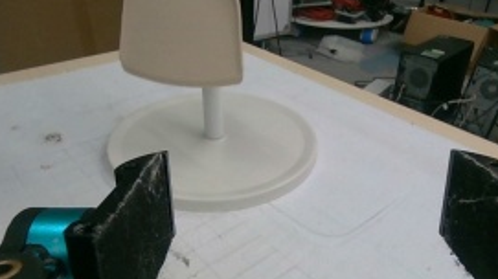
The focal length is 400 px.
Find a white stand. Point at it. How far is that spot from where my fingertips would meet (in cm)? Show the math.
Where the fingertips would meet: at (297, 184), depth ≈ 11.2 cm
White stand: at (241, 166), depth ≈ 36.6 cm
Ahead = object depth - fingertip depth = 36.6 - 11.2 = 25.4 cm
Right of the fingertips ≈ -3.1 cm
Down from the fingertips ≈ -0.2 cm
Total distance = √(ahead² + right² + down²) = √(25.4² + (-3.1)² + (-0.2)²) = 25.6 cm
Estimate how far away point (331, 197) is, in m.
0.349
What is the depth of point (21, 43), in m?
1.519
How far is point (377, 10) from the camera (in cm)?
301.8
